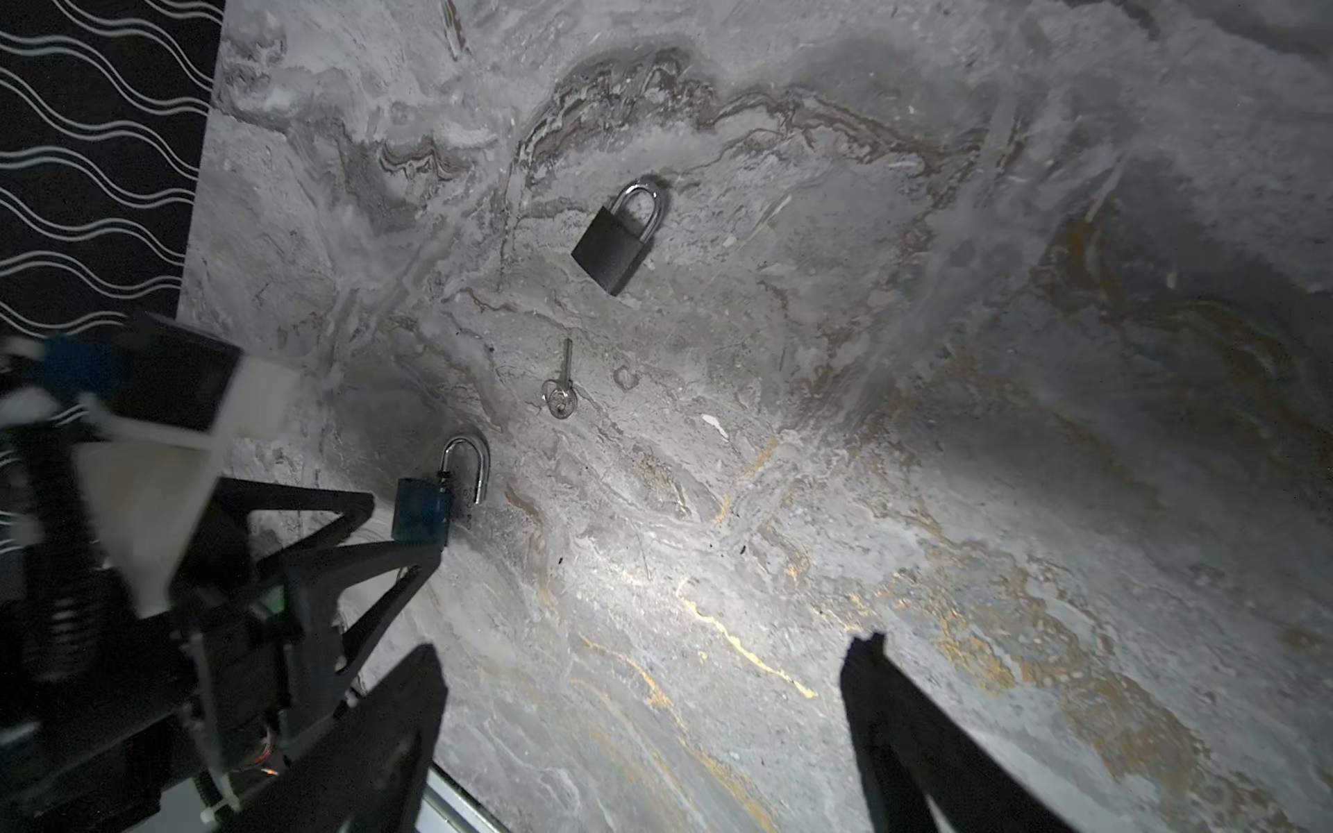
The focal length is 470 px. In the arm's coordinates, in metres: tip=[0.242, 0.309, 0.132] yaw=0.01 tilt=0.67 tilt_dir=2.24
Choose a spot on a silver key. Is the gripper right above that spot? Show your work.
Silver key: pixel (557, 389)
Going straight down, the gripper lands at: (760, 539)
Error right in the picture ≈ -0.106 m
Error up in the picture ≈ 0.065 m
Picture right, in the arm's axes = (cos(yaw), sin(yaw)) = (cos(0.01), sin(0.01)) = (1.000, 0.010)
Picture up, in the arm's axes = (-sin(yaw), cos(yaw)) = (-0.010, 1.000)
Move = error right × picture right + error up × picture up = -0.106 × (1.000, 0.010) + 0.065 × (-0.010, 1.000) = (-0.107, 0.064) m
Target = tip + move = (0.242, 0.309) + (-0.107, 0.064) = (0.135, 0.373) m
Distance to move = √((-0.107)² + 0.064²) = 0.125 m
Lined up (within 0.02 m)? 0.125 ≥ 0.02, so no
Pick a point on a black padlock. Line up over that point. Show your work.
Black padlock: pixel (608, 250)
Going straight down, the gripper lands at: (760, 539)
Error right in the picture ≈ -0.069 m
Error up in the picture ≈ 0.127 m
Picture right, in the arm's axes = (cos(yaw), sin(yaw)) = (cos(0.01), sin(0.01)) = (1.000, 0.010)
Picture up, in the arm's axes = (-sin(yaw), cos(yaw)) = (-0.010, 1.000)
Move = error right × picture right + error up × picture up = -0.069 × (1.000, 0.010) + 0.127 × (-0.010, 1.000) = (-0.070, 0.126) m
Target = tip + move = (0.242, 0.309) + (-0.070, 0.126) = (0.172, 0.435) m
Distance to move = √((-0.070)² + 0.126²) = 0.144 m
Lined up to begin with (within 0.02 m)? 0.144 ≥ 0.02, so no
